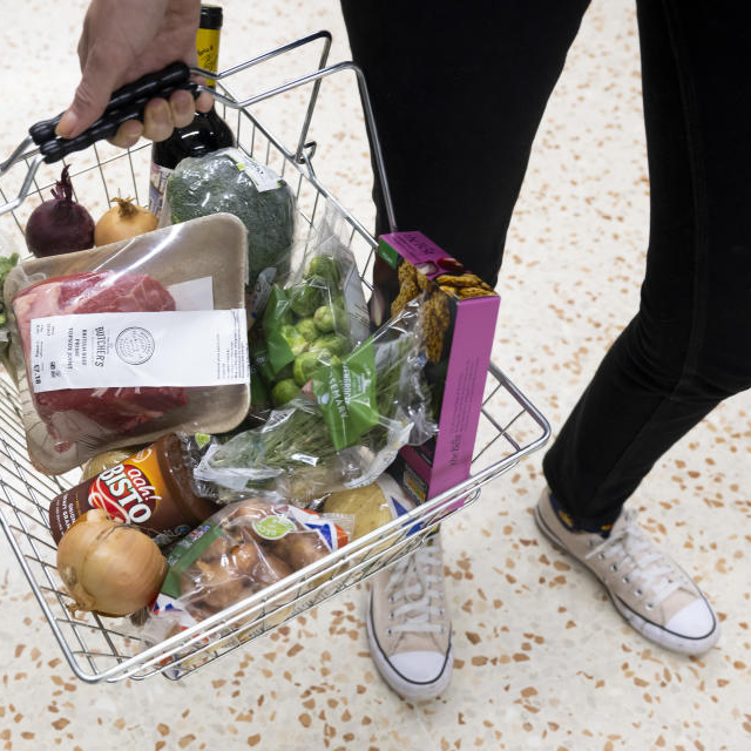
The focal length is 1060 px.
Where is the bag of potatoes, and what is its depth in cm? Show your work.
Position in the image: (241, 557)
Edges: (151, 609), (349, 518)
Size in the image = √((349 - 151)² + (609 - 518)²) = 218 px
True size ≈ 15.9 cm
Distance from the camera = focal length · true size / size in the image = 1060 · 15.9 / 218 = 77.3 cm
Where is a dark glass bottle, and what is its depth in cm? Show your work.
Position in the image: (200, 127)
Edges: (157, 214), (221, 9)
Size in the image = √((221 - 157)² + (214 - 9)²) = 215 px
True size ≈ 20.6 cm
Distance from the camera = focal length · true size / size in the image = 1060 · 20.6 / 215 = 101.6 cm
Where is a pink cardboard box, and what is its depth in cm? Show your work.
Position in the image: (446, 352)
Edges: (427, 237), (453, 486)
Size in the image = √((453 - 427)² + (486 - 237)²) = 250 px
True size ≈ 18.4 cm
Distance from the camera = focal length · true size / size in the image = 1060 · 18.4 / 250 = 78.0 cm
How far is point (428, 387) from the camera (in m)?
0.793
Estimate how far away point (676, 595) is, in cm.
122.3
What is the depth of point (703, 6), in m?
0.739
